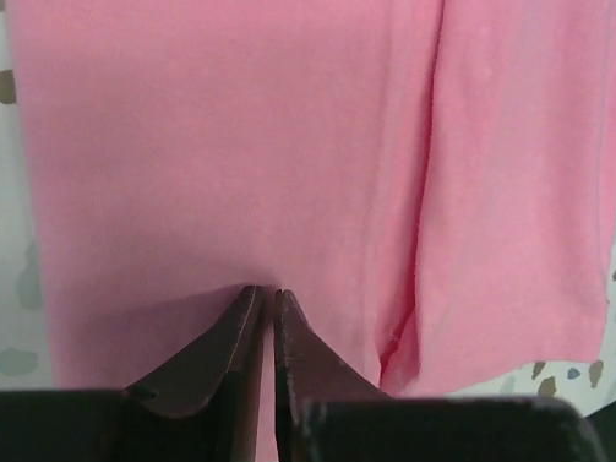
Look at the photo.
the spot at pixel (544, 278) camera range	21 centimeters
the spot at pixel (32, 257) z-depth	12 centimeters
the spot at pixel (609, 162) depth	21 centimeters
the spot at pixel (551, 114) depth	18 centimeters
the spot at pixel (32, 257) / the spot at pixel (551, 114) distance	18 centimeters
